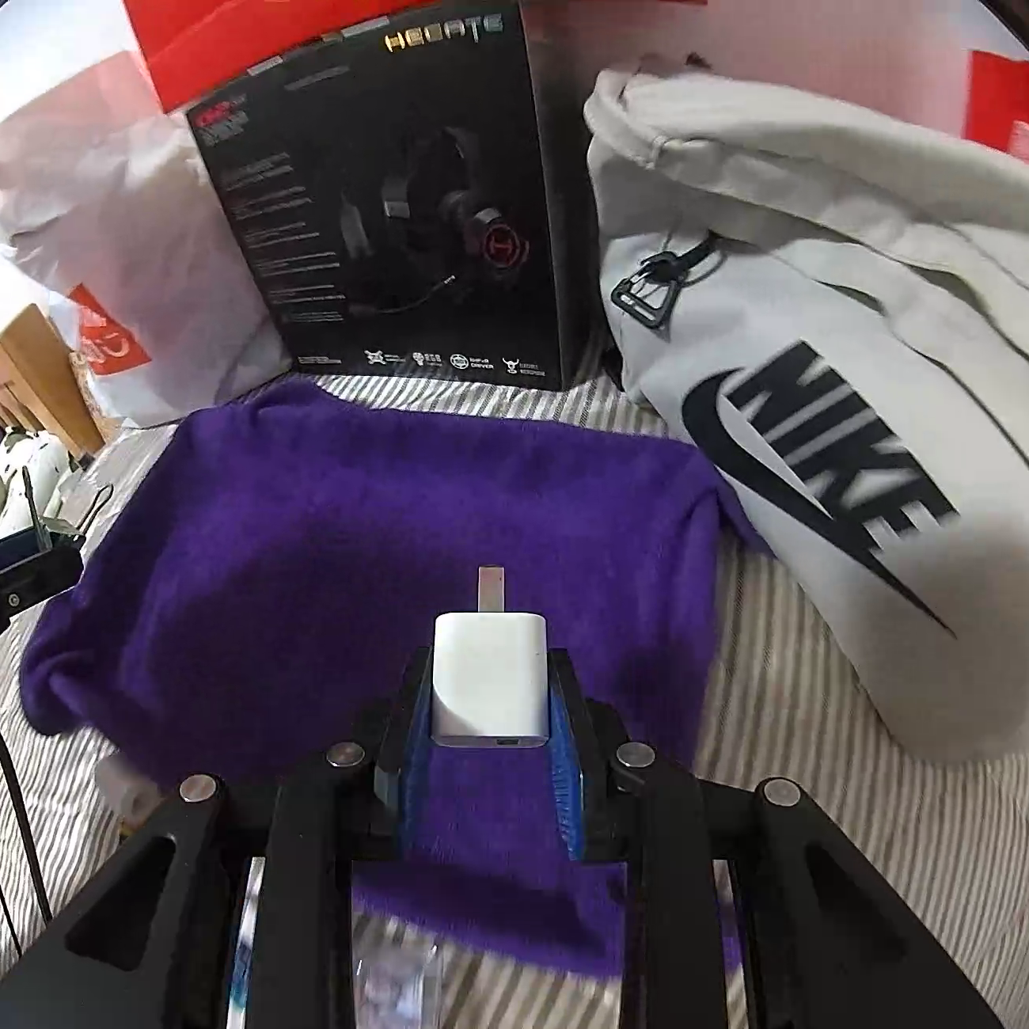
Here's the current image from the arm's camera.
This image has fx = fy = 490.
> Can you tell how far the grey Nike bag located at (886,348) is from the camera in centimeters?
11
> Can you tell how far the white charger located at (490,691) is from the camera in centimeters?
10
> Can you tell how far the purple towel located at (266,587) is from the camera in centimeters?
24
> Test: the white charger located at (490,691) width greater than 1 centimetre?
yes
